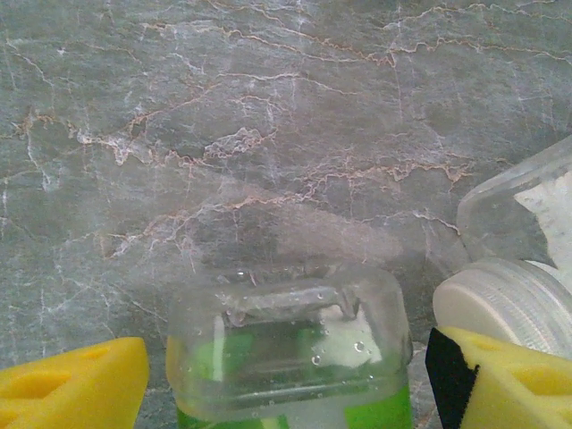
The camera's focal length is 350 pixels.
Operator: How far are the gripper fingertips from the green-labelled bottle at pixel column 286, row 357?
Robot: ~2.6 centimetres.
